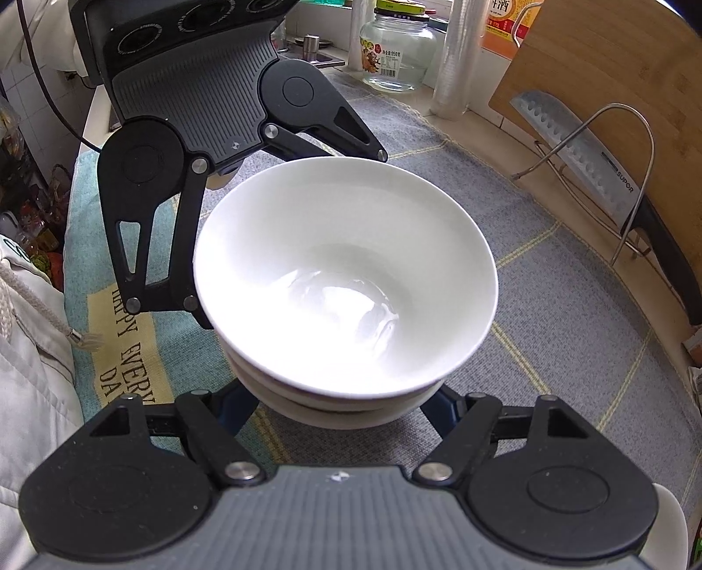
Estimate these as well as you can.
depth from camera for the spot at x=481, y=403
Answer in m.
0.088m
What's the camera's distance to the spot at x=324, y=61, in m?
0.475m
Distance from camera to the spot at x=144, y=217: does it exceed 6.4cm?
yes
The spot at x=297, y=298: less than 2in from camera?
no
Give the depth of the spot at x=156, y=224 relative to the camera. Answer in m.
0.241m
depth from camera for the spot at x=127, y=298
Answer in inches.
4.8in
